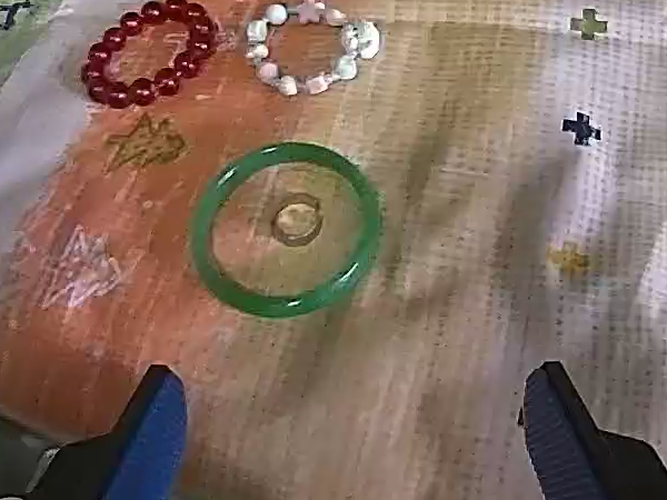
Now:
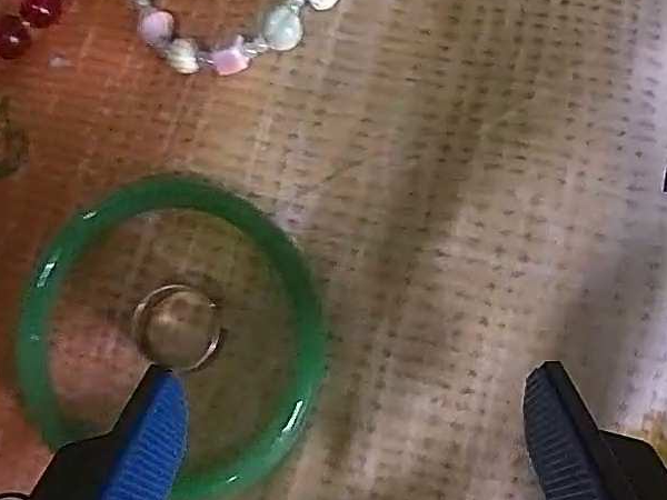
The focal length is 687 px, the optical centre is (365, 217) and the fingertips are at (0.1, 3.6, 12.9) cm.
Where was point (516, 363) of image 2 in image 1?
[487, 224]
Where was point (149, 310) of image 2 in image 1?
[275, 215]
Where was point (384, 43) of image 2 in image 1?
[403, 75]
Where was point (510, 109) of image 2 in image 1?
[475, 99]
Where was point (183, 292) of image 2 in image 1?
[295, 204]
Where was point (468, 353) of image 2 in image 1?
[460, 219]
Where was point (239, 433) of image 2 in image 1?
[329, 277]
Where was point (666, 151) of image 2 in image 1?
[562, 112]
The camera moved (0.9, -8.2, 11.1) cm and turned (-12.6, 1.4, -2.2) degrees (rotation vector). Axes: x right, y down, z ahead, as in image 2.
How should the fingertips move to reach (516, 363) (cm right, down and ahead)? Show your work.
Same point in image 1: (487, 224)
Lens distortion: small
Corrected for the turn = (487, 224) rotated by (12.6, -1.4, 2.2) degrees = (475, 76)
Parallax in y = 76 − 363 = -287 px
Pixels from centre = 76 − 217 = -141 px
Depth = (focal length × move down − pixels from centre × move ahead) / parallax = (687 × (-8.2) − (-141) × 11.1) / (-287) = (-5633.4 − (-1565.1)) / (-287) = -4068.3 / (-287) = 14.2 cm
Right of the camera = (x − centre x) × depth / focal length = (516 − 365) × 14.2 / 687 = 3.1 cm
Down from the camera = (y − centre y) × depth / focal length = (363 − 217) × 14.2 / 687 = 3.0 cm
From the fingertips = (right, down, depth) − fingertips = (3.1, 3.0, 14.2) − (0.1, 3.6, 12.9) = (3.0, -0.6, 1.3) cm
Would the fingertips close on that exact spot? maybe
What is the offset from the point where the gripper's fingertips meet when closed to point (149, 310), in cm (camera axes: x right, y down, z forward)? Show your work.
Same point in image 1: (275, 215)
Lens distortion: small
Corrected for the turn = (275, 215) rotated by (12.6, -1.4, 2.2) degrees = (258, 57)
Parallax in y = 57 − 310 = -253 px
Pixels from centre = 57 − 217 = -160 px
Depth = (focal length × move down − pixels from centre × move ahead) / parallax = (687 × (-8.2) − (-160) × 11.1) / (-253) = (-5633.4 − (-1776)) / (-253) = -3857.4 / (-253) = 15.2 cm
Right of the camera ≈ -5.0 cm
Down from the camera ≈ 2.1 cm
From the fingertips = (right, down, depth) − fingertips = (-5.0, 2.1, 15.2) − (0.1, 3.6, 12.9) = (-5.1, -1.5, 2.3) cm
Would the fingertips close on that exact spot? no
